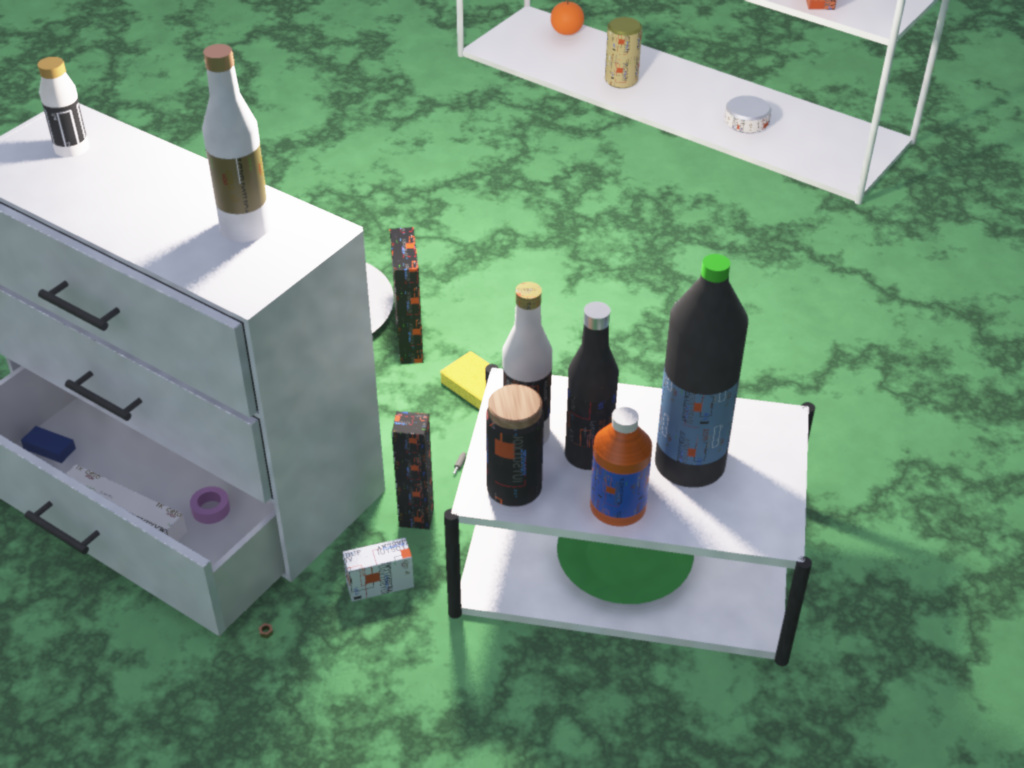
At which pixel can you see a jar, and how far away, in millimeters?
(514, 445), 1569 millimeters

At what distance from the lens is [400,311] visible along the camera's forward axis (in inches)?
80.43

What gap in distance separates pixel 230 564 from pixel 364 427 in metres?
0.252

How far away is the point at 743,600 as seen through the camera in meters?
1.768

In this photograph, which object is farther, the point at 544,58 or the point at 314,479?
the point at 544,58

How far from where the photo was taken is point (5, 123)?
260.9 centimetres

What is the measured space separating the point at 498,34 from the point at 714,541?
5.098 feet

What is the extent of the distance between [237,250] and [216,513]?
430 millimetres

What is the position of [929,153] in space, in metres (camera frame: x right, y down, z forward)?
(0.772, -0.426, 2.548)

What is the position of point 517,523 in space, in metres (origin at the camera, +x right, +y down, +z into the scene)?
(0.007, 0.165, 1.629)

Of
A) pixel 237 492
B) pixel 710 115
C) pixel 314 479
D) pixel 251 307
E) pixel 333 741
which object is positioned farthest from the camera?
pixel 710 115

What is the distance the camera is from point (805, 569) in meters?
1.582

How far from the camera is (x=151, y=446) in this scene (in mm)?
1971

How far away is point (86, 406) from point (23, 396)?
0.343 ft

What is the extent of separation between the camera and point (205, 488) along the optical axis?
1886 millimetres

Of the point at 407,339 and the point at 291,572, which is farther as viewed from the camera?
the point at 407,339

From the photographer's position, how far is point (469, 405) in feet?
6.720

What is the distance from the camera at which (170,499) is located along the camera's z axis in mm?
1896
